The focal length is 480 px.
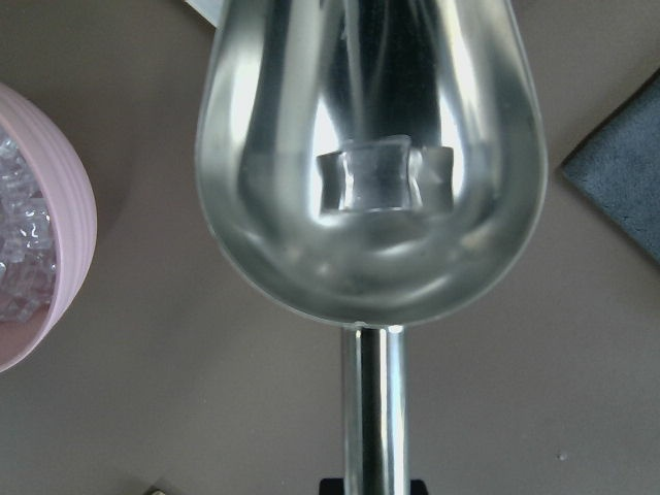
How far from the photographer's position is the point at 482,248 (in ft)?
0.44

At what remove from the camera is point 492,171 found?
0.14 m

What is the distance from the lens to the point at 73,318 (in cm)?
38.5

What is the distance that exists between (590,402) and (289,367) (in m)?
0.23

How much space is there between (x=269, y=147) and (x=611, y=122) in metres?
0.24

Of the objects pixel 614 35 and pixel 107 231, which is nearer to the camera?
pixel 614 35

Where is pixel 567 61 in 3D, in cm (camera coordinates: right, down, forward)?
(14.2, -11.1, 28.7)

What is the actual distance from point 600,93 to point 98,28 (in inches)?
12.71

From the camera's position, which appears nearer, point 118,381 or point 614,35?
point 614,35

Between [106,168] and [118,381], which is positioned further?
[118,381]

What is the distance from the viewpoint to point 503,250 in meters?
0.15

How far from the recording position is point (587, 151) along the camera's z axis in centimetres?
29.3

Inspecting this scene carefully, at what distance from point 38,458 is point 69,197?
0.30 m

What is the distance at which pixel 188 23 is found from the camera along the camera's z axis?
0.31m

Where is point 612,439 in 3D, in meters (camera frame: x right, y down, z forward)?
(0.213, 0.147, 0.361)

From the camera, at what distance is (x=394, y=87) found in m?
0.14

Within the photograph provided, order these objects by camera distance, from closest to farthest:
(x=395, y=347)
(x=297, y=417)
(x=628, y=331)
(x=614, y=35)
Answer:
(x=395, y=347) → (x=614, y=35) → (x=628, y=331) → (x=297, y=417)

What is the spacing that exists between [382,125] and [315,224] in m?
0.04

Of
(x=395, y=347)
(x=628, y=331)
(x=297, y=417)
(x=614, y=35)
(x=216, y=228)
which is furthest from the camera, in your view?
(x=297, y=417)

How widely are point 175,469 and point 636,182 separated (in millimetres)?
422

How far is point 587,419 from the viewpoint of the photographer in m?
0.36

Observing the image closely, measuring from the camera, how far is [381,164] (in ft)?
0.42

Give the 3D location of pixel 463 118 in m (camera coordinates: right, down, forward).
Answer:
(0.040, -0.039, 0.145)
